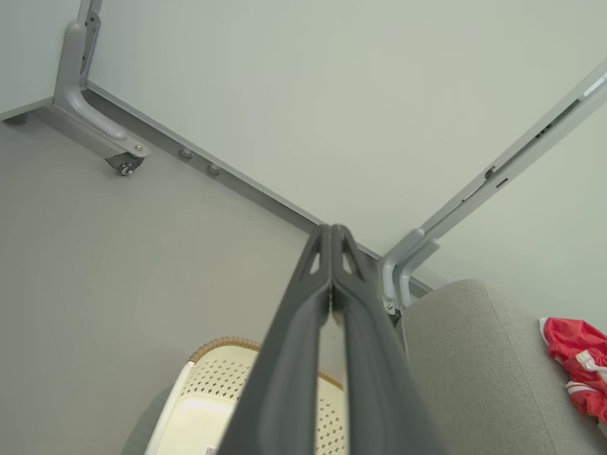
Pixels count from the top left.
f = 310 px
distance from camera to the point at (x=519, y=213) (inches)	33
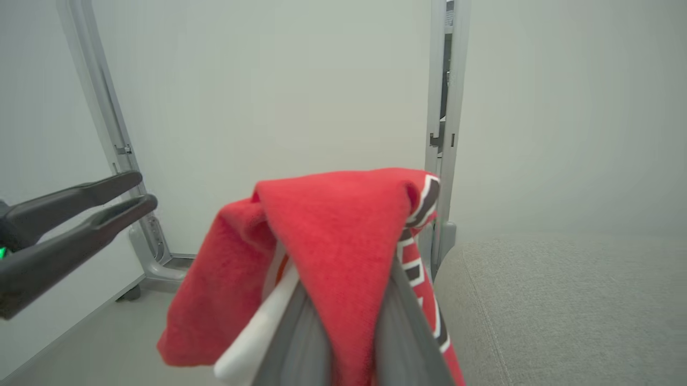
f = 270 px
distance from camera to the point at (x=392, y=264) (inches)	3
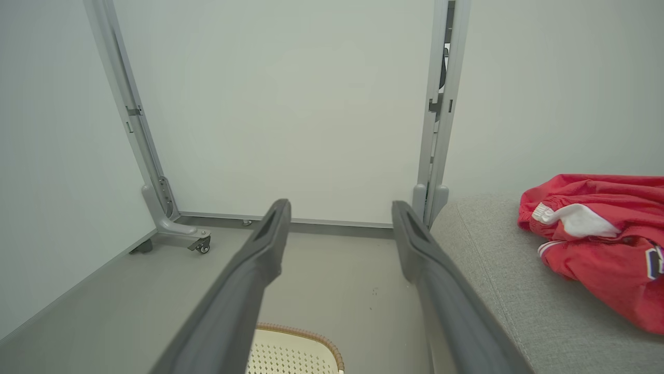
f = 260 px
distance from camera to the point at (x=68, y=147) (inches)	25
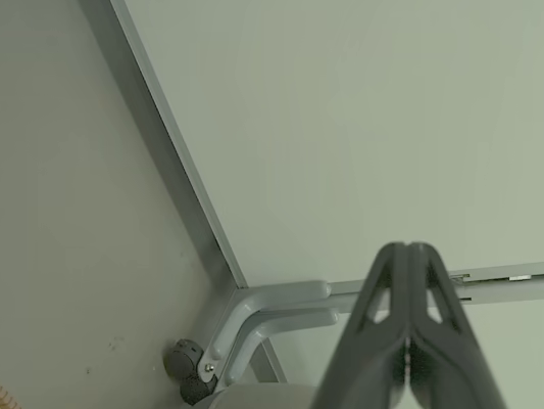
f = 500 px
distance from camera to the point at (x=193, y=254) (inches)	39
